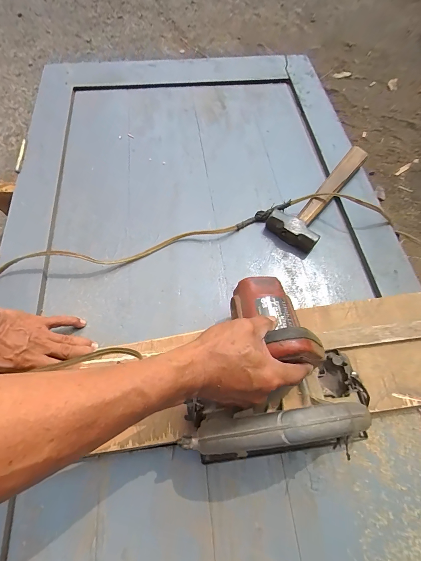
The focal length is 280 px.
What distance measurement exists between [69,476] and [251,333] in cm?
34.8

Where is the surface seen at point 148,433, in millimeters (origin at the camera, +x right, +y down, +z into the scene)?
(-89, 218, 406)

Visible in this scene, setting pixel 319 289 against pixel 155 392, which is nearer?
pixel 155 392

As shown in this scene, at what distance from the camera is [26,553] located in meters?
0.363

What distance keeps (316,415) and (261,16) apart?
196.3 centimetres

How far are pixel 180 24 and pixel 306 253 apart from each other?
1.567 meters

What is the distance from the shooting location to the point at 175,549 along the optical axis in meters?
0.370

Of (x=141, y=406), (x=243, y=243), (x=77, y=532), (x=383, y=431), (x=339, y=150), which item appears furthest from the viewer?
(x=339, y=150)

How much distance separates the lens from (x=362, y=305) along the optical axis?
1.651 ft

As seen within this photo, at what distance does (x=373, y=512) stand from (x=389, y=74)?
151.2 centimetres

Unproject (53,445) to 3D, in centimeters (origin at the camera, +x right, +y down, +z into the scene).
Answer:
(-10.4, 11.0, 18.9)

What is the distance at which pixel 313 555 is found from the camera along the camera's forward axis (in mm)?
370

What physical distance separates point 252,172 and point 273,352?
54.0 centimetres

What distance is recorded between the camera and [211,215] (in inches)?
24.72

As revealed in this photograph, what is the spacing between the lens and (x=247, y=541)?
37.5cm

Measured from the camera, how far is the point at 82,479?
39.9 centimetres

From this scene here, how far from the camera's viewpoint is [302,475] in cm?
40.6

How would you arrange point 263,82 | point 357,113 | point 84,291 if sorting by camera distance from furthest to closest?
point 357,113, point 263,82, point 84,291

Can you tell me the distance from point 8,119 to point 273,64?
97.4 cm

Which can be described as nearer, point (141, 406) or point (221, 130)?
point (141, 406)

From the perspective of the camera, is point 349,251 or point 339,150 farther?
point 339,150

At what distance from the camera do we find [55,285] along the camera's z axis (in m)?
0.528

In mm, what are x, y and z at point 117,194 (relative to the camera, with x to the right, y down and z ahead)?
(-216, -199, 661)
